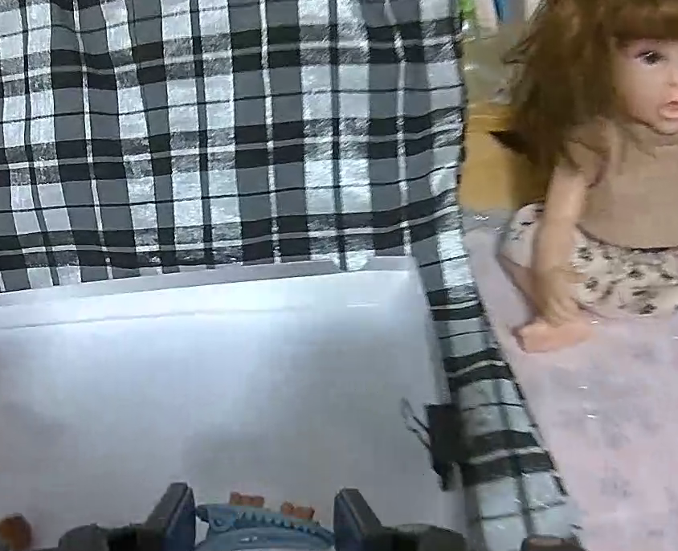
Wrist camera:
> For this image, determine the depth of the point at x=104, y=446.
The point at x=104, y=446 sits about 0.287 m away.
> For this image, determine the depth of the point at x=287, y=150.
The point at x=287, y=150 sits about 0.377 m away.
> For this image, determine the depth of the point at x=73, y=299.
The point at x=73, y=299 sits about 0.369 m away.
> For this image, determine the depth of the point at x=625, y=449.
The point at x=625, y=449 sits about 0.269 m away.
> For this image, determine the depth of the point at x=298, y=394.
The point at x=298, y=394 sits about 0.309 m away.
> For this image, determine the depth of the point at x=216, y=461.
The point at x=216, y=461 sits about 0.277 m away.
